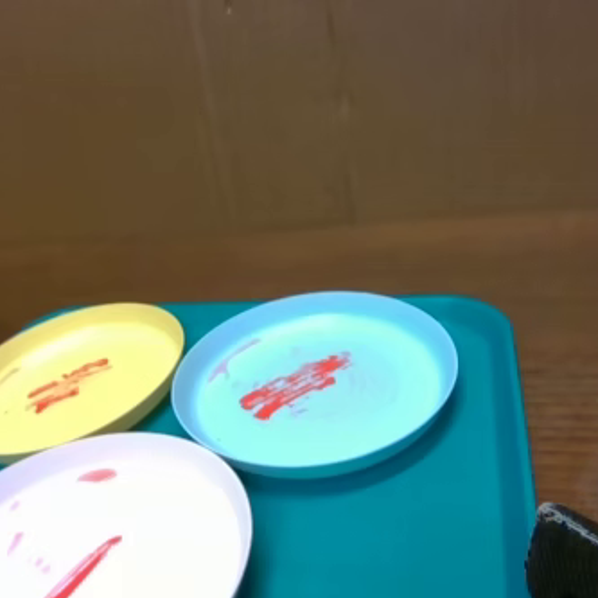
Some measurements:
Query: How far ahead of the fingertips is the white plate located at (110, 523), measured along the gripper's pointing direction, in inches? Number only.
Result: 6.9
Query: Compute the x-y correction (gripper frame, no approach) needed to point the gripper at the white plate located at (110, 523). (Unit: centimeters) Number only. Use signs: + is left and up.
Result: [+7.6, -16.5]
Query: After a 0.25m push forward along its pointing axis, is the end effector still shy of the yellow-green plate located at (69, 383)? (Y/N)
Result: Y
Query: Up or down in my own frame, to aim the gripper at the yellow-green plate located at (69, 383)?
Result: down
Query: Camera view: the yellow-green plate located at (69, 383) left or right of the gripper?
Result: left
